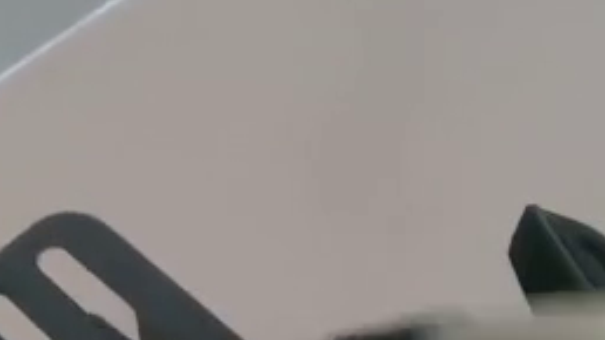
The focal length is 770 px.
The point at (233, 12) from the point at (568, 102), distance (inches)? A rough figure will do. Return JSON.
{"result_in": 10}
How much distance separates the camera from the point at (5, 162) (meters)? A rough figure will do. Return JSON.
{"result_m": 0.52}
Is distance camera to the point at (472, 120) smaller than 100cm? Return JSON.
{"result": true}
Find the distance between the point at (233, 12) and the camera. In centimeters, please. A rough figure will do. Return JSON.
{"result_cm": 64}
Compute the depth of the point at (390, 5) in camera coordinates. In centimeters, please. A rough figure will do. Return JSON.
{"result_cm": 63}
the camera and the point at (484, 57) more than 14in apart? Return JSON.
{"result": true}
